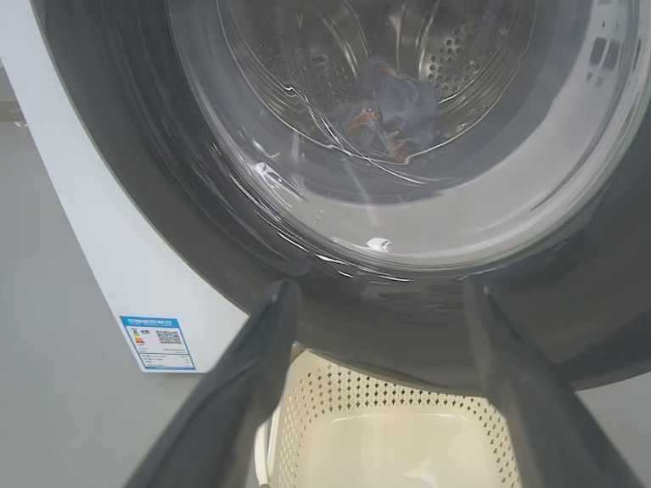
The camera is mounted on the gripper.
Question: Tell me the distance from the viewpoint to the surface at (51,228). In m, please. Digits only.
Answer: 0.817

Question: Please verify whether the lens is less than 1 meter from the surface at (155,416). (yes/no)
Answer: Yes

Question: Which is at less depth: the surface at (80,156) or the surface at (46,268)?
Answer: surface at (80,156)

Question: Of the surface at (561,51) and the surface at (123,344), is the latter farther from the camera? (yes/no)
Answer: Yes

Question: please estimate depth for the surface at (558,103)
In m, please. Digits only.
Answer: 0.336

